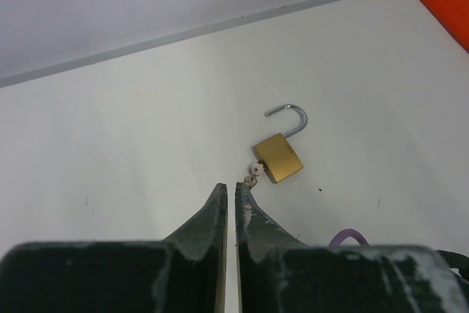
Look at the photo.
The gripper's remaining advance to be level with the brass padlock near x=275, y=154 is 198 mm.
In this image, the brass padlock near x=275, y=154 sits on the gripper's right.
